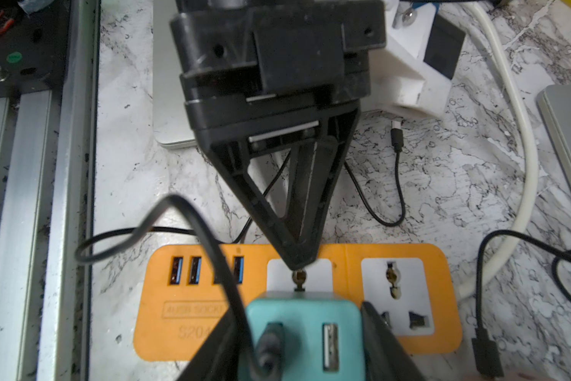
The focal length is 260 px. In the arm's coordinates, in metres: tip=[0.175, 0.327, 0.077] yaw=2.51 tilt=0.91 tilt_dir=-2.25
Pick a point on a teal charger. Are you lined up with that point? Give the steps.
Teal charger: at (301, 343)
Going straight down, the gripper lands at: (304, 321)
Error right in the image ≈ -0.001 m
Error up in the image ≈ -0.005 m
Image right, in the arm's axes = (cos(yaw), sin(yaw)) = (cos(2.51), sin(2.51)) = (-0.807, 0.590)
Image up, in the arm's axes = (-sin(yaw), cos(yaw)) = (-0.590, -0.807)
Move = error right × image right + error up × image up = -0.001 × (-0.807, 0.590) + (-0.005) × (-0.590, -0.807) = (0.004, 0.003) m
New position = tip + move = (0.175, 0.327) + (0.004, 0.003) = (0.179, 0.330) m
Distance to move = √(0.004² + 0.003²) = 0.005 m
Lined up (within 0.02 m)? 0.005 < 0.02, so yes
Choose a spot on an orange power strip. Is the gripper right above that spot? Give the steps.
Orange power strip: at (150, 309)
Going straight down, the gripper lands at: (304, 321)
Error right in the image ≈ -0.070 m
Error up in the image ≈ 0.003 m
Image right, in the arm's axes = (cos(yaw), sin(yaw)) = (cos(2.51), sin(2.51)) = (-0.807, 0.590)
Image up, in the arm's axes = (-sin(yaw), cos(yaw)) = (-0.590, -0.807)
Move = error right × image right + error up × image up = -0.070 × (-0.807, 0.590) + 0.003 × (-0.590, -0.807) = (0.055, -0.044) m
New position = tip + move = (0.175, 0.327) + (0.055, -0.044) = (0.230, 0.283) m
Distance to move = √(0.055² + (-0.044)²) = 0.070 m
Lined up (within 0.02 m)? 0.070 ≥ 0.02, so no
